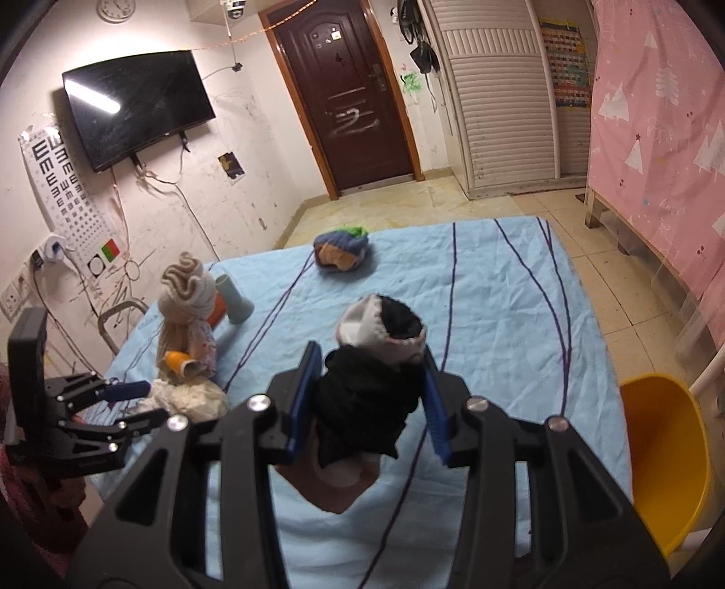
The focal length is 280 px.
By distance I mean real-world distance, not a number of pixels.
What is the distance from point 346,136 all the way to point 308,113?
1.345ft

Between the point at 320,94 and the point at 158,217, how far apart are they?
175.5 centimetres

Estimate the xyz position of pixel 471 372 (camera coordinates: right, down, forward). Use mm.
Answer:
(66, 54, 161)

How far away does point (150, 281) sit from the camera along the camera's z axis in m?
0.941

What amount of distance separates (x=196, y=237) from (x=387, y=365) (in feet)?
4.931

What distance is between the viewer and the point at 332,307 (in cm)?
24.7

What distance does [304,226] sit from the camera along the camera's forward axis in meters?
2.328

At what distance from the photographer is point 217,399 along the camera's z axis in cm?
17.7

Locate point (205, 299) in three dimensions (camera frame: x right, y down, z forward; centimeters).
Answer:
(-14.8, 1.3, 22.6)

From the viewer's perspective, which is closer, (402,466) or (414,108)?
(402,466)

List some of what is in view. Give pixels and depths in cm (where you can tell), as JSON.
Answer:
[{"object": "door", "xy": [345, 100], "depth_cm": 202.3}, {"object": "yellow bucket", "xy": [667, 457]}]

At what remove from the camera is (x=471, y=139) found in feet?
5.157

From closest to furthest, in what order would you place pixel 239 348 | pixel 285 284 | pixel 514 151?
pixel 239 348, pixel 285 284, pixel 514 151

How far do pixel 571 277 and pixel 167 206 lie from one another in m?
1.490

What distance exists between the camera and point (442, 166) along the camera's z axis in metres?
2.312

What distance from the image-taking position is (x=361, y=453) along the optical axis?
0.298 ft

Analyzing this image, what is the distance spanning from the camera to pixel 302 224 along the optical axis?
7.831 feet

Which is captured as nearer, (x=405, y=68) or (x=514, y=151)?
(x=514, y=151)
